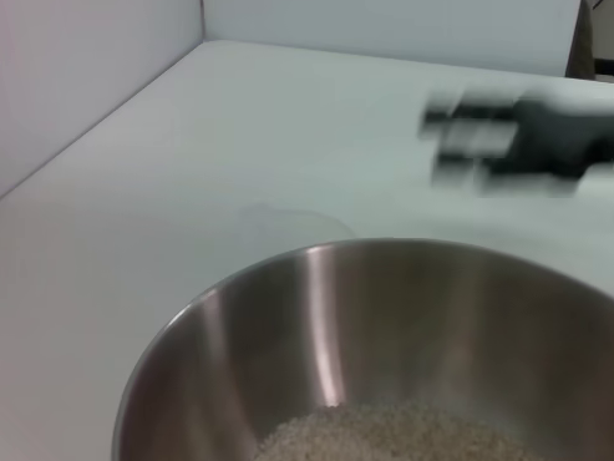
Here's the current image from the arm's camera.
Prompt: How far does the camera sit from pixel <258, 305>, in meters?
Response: 0.350 meters

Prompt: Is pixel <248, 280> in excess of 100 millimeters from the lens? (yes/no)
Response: yes

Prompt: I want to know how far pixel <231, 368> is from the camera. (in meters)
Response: 0.341 meters

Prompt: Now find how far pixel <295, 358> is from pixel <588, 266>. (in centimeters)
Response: 23.1 centimeters

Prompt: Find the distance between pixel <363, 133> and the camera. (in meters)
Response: 0.656 meters

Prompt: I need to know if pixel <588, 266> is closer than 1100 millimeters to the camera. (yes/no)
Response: yes

